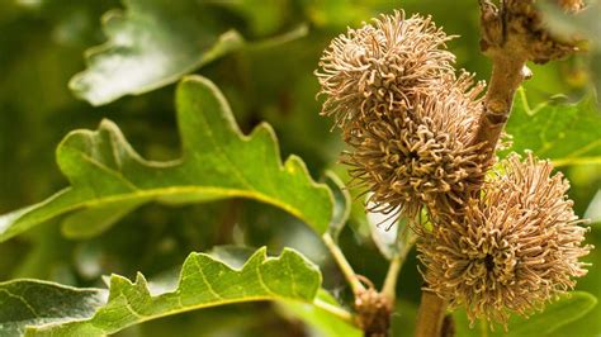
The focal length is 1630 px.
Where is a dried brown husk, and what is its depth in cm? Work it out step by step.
Pixel: (382, 66)
Edges: (320, 94), (446, 36)
Span in the image = √((446 - 320)² + (94 - 36)²) = 139 px
Actual span ≈ 2.5 cm
Distance = focal length × actual span / span in the image = 1630 × 2.5 / 139 = 29.3 cm
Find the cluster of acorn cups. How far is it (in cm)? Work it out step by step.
Pixel: (448, 171)
Edges: (346, 34), (544, 303)
Span in the image = √((544 - 346)² + (303 - 34)²) = 334 px
Actual span ≈ 5.9 cm
Distance = focal length × actual span / span in the image = 1630 × 5.9 / 334 = 28.8 cm
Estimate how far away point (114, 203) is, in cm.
38.7
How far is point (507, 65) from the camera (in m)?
0.279
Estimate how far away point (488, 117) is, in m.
0.282
